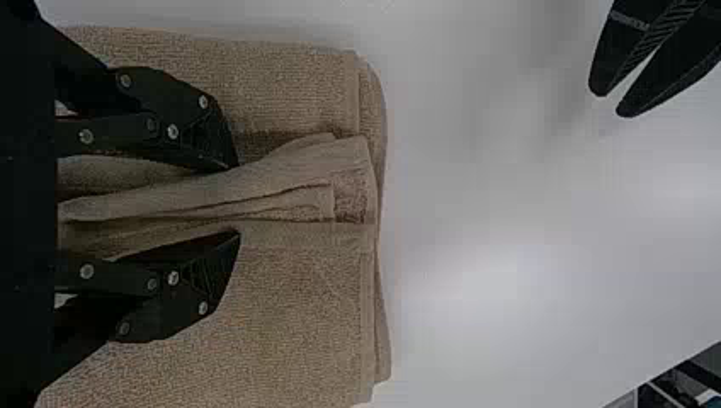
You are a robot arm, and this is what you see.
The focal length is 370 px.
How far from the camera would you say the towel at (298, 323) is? 24.1 centimeters.
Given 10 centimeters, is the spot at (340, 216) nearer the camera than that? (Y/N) N.
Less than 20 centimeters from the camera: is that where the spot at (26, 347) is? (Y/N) Y.
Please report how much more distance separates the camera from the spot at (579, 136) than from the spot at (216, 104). 11.8 centimeters.
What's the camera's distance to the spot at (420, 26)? 23.7 centimeters.
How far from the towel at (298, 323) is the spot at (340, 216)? 7.6 centimeters.
